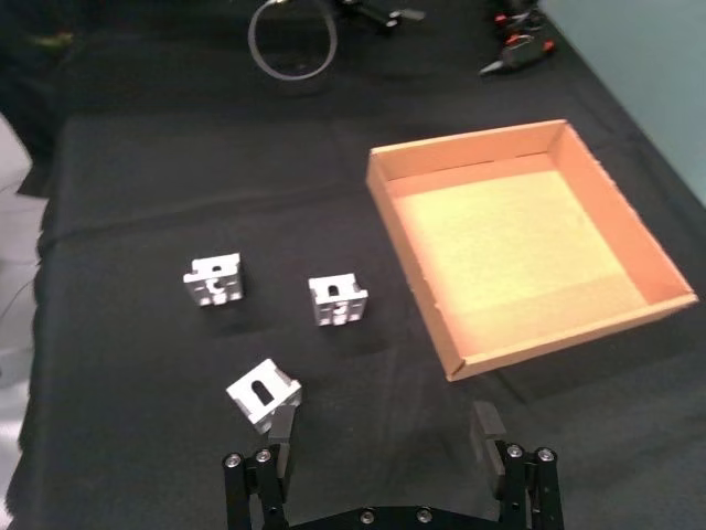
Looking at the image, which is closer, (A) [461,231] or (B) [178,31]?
(A) [461,231]

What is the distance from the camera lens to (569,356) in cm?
33.9

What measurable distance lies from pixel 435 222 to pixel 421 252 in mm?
35

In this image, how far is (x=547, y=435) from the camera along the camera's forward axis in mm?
305

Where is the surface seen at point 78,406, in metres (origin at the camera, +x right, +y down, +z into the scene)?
(-0.181, 0.093, 0.285)

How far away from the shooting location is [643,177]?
44.8 cm

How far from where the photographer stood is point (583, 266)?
382mm

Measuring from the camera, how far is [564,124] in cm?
41.9

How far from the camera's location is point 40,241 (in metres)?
0.35

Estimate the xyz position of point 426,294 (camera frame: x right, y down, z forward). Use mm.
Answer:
(55, 21, 321)

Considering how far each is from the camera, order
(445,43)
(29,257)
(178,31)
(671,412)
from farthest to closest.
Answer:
(29,257) → (445,43) → (178,31) → (671,412)

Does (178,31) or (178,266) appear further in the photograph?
(178,31)

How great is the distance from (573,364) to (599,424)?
4.5 centimetres

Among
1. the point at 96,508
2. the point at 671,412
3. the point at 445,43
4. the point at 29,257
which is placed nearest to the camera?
the point at 96,508

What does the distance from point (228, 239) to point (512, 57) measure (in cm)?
39.1

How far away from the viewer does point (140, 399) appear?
0.29m

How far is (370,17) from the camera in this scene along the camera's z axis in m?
0.39

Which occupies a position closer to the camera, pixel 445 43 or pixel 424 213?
pixel 424 213

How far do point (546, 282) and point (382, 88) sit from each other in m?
0.27

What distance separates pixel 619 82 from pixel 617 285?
0.34 metres

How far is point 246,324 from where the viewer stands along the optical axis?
0.33 meters

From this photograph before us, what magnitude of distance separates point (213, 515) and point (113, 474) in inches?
2.68

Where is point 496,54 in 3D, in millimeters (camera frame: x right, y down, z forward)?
(179, -261, 532)
